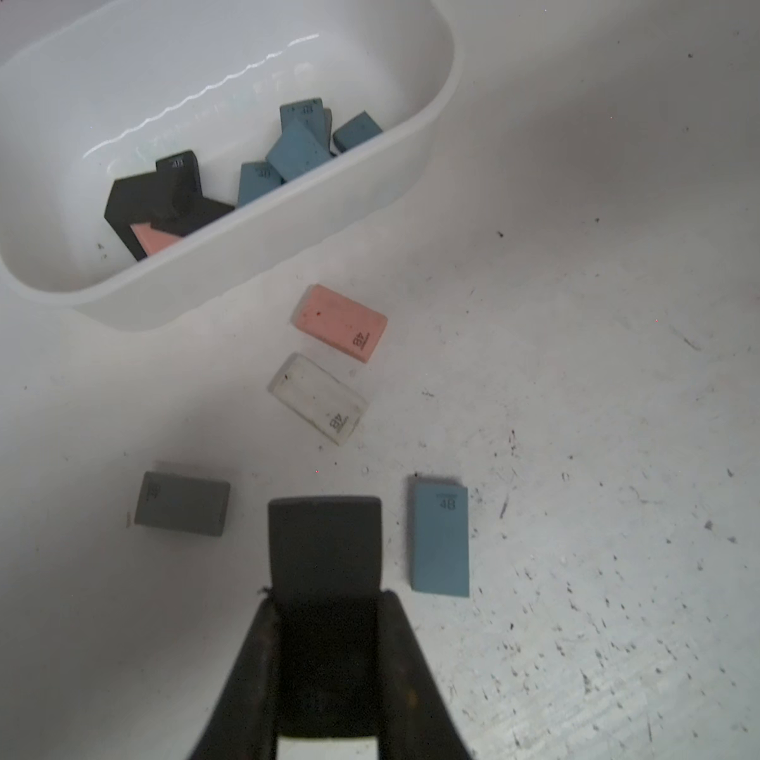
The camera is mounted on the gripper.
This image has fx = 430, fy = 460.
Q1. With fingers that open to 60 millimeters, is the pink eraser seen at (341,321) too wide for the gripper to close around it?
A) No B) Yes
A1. A

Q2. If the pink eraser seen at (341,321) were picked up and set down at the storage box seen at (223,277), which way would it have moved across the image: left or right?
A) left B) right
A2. A

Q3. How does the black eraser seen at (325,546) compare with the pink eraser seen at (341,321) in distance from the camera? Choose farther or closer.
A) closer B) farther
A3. A

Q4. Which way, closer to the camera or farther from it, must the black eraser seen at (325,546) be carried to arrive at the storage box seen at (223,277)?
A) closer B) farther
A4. B

